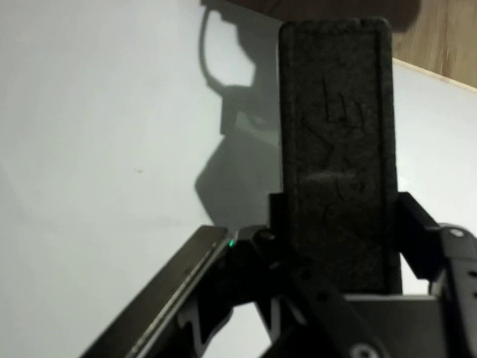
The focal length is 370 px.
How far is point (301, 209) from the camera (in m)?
0.152
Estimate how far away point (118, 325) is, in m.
0.084
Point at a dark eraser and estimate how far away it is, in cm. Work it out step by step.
Position in the image: (336, 88)
Edges: (282, 160), (395, 155)
Apparent size = sqrt((395 - 282)^2 + (160 - 155)^2) = 113 px
True size ≈ 4.7 cm
Depth = focal length * true size / apparent size = 370 * 4.7 / 113 = 15.4 cm
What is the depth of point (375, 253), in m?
0.150
